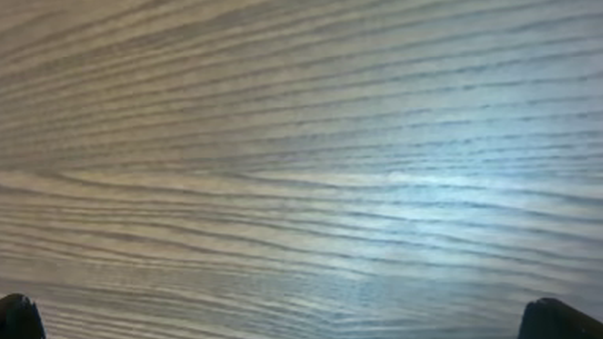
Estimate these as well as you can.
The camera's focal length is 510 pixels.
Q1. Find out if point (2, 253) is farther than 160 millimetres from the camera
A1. Yes

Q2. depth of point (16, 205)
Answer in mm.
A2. 347 millimetres

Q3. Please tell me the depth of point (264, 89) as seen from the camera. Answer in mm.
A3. 299 millimetres

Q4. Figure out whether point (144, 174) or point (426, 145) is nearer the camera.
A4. Point (426, 145)

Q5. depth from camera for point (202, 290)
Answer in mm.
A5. 295 millimetres

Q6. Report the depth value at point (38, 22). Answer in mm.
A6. 364 millimetres

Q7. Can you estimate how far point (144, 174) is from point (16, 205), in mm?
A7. 106 millimetres

